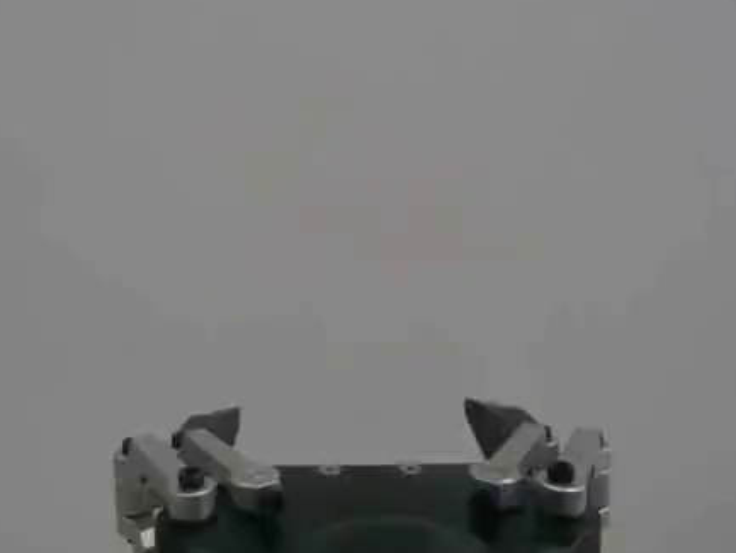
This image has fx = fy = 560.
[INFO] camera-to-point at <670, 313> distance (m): 0.550
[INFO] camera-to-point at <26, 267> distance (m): 0.446
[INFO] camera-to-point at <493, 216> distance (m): 0.512
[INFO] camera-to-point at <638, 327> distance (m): 0.546
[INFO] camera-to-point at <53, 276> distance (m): 0.451
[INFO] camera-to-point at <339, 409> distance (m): 0.502
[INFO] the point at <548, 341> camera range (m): 0.531
